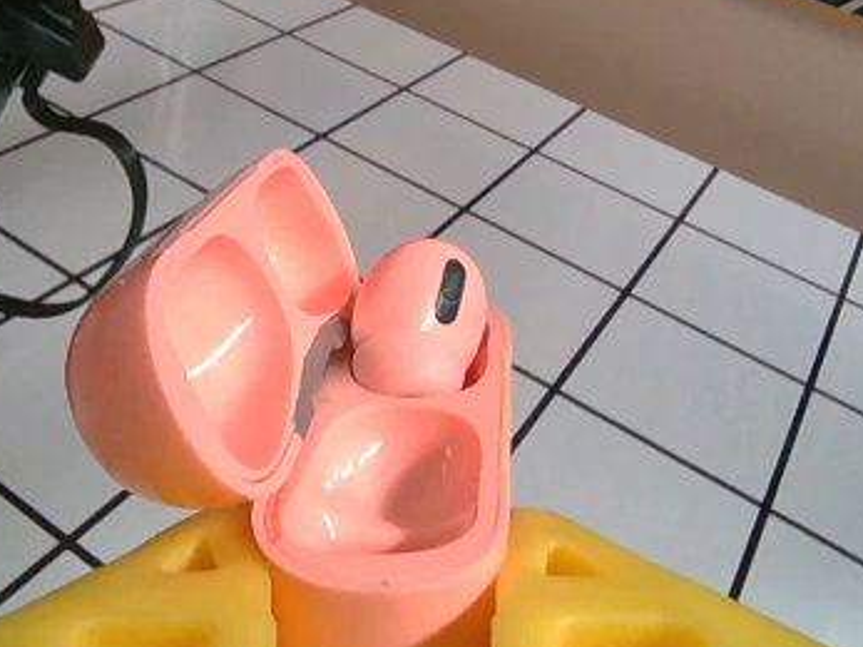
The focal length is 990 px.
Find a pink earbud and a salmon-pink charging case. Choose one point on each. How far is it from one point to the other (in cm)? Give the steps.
Pink earbud: at (419, 319), depth: about 10.5 cm
Salmon-pink charging case: at (379, 518), depth: about 8.9 cm
Gap in the image plane: about 1.7 cm
Depth gap = 10.5 - 8.9 = 1.6 cm
Straight-line distance = sqrt(gap in the image plane^2 + depth gap^2) = sqrt(1.7^2 + 1.6^2) = 2.3 cm
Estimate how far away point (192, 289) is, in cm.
8.9
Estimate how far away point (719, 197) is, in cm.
63.3
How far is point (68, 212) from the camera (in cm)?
48.4
